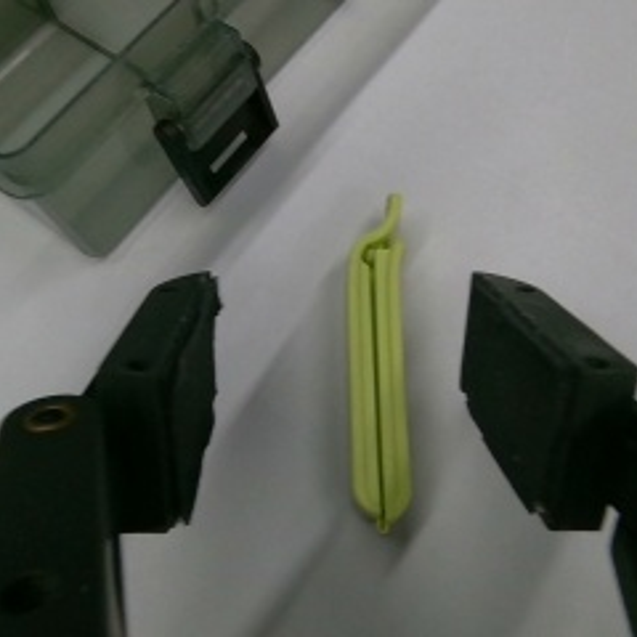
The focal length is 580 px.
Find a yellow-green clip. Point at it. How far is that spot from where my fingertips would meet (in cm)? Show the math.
Where the fingertips would meet: pixel (354, 328), depth ≈ 11.2 cm
Yellow-green clip: pixel (378, 404), depth ≈ 10.7 cm
Ahead = object depth - fingertip depth = 10.7 - 11.2 = -0.5 cm
Right of the fingertips ≈ 0.4 cm
Down from the fingertips ≈ 1.4 cm
Total distance = √(ahead² + right² + down²) = √((-0.5)² + 0.4² + 1.4²) = 1.5 cm
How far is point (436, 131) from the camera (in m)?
0.139
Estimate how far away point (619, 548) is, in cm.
6.8
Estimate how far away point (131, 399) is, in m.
0.070
